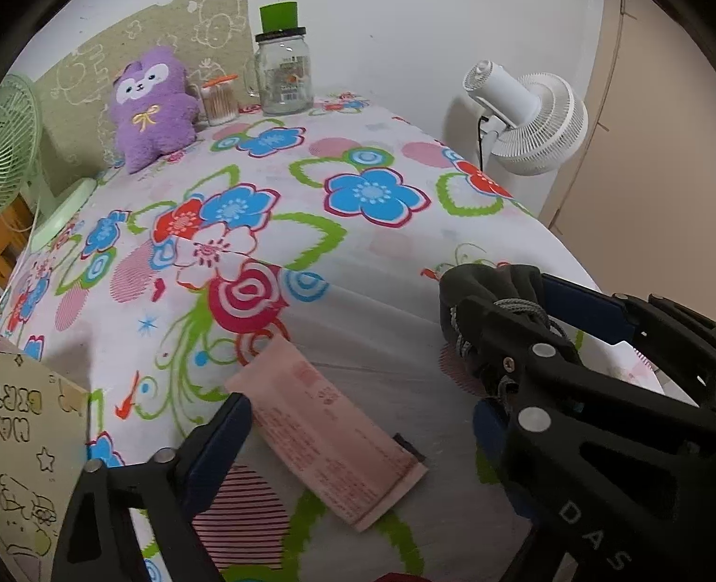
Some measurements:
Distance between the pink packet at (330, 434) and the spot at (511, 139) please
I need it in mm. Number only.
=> 656
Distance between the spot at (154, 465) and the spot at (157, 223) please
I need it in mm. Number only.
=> 229
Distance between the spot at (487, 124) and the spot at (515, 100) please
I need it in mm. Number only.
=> 90
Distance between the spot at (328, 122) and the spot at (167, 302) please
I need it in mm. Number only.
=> 294
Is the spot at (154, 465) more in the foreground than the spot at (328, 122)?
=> Yes.
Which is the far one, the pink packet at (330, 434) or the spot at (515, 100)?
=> spot at (515, 100)
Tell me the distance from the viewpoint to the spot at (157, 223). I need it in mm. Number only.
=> 212
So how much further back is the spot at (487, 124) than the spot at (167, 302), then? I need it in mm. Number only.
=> 340
